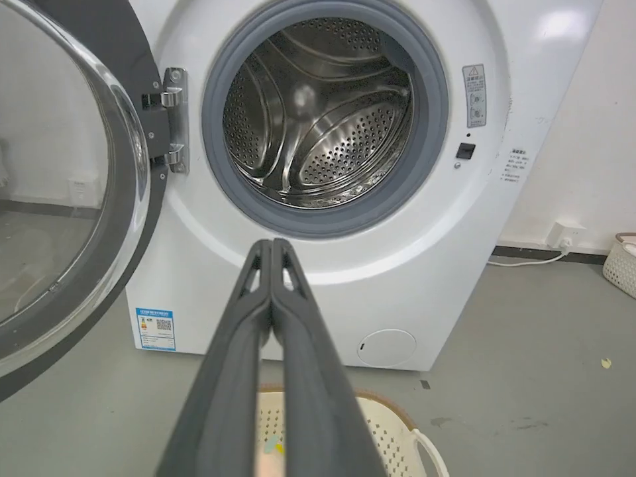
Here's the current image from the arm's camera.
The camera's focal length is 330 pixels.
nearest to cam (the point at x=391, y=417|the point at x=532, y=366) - The point at x=391, y=417
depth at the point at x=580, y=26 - 39.6 cm
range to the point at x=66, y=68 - 24.0 cm
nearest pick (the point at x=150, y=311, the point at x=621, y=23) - The point at x=150, y=311
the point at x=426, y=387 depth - 70.8 cm
